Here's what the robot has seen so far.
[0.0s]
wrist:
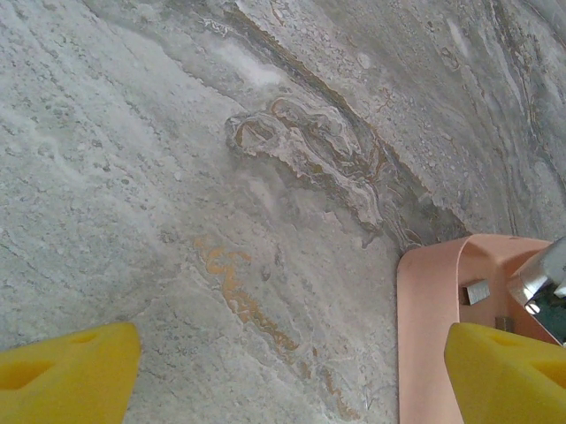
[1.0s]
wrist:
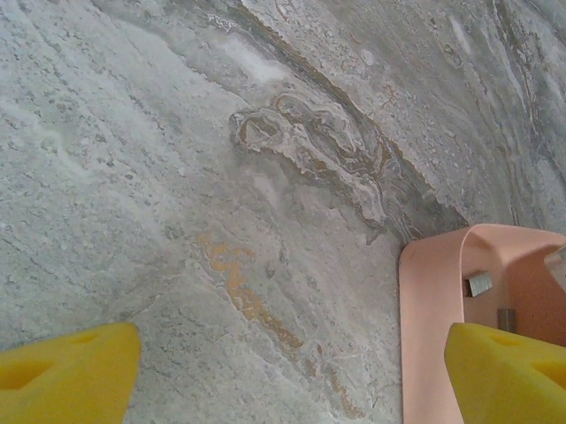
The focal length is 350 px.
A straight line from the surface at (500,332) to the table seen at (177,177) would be 124 mm long.
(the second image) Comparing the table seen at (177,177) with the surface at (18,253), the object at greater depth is the table seen at (177,177).
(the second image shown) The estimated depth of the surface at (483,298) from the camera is 238 mm.
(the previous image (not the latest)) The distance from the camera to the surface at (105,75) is 139 mm.
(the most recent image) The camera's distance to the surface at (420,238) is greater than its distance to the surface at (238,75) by 50 mm.
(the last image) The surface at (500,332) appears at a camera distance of 82 mm.
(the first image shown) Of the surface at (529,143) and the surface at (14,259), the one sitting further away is the surface at (529,143).
